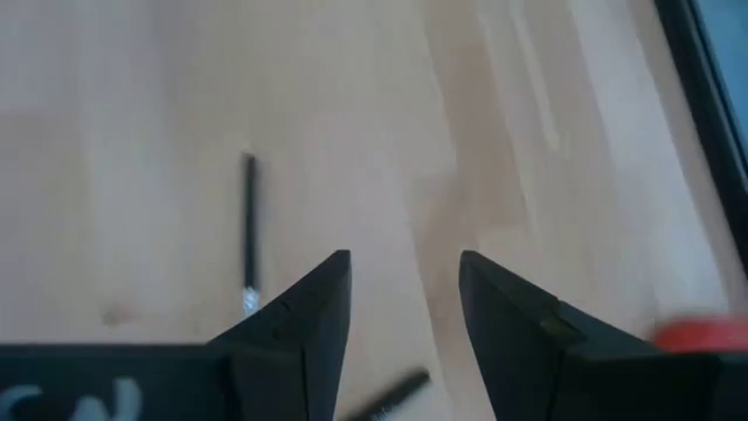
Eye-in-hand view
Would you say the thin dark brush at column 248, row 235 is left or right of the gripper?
Left
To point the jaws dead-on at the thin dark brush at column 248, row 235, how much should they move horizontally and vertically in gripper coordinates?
89 mm left, 41 mm down
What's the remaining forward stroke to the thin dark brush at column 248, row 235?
Roughly 117 mm
